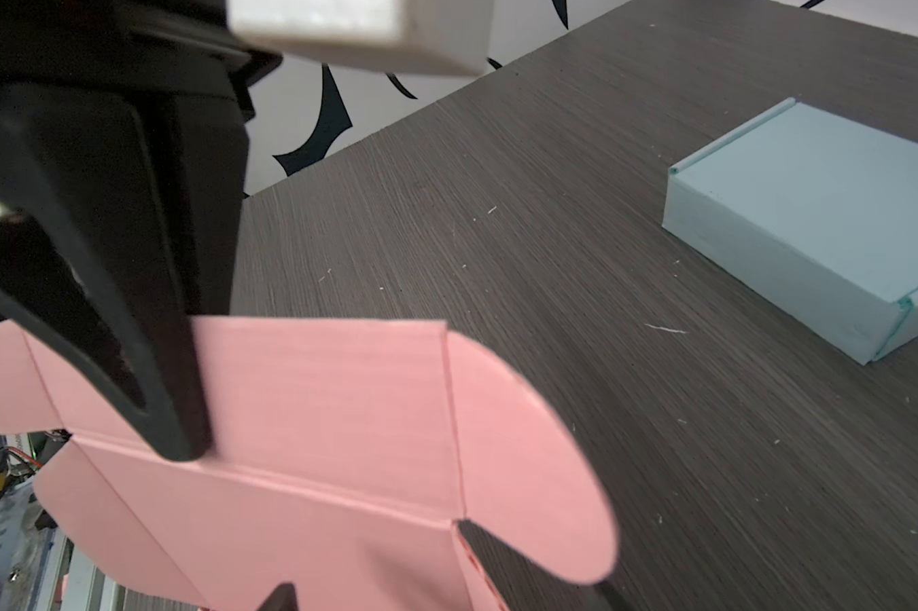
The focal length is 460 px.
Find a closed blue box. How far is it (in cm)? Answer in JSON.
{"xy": [865, 229], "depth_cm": 23.7}
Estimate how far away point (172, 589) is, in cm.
18.1
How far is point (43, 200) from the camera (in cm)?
8.1
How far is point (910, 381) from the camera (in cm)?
22.6
